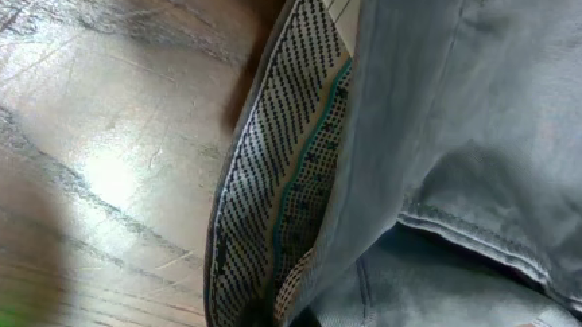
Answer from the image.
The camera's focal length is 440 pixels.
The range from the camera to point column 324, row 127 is 12.0 cm.
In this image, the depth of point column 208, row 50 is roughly 11.5 cm.
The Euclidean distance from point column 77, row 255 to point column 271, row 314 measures 8.8 cm.
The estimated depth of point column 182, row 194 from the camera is 13.9 cm.
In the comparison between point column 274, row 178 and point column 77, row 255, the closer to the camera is point column 274, row 178.
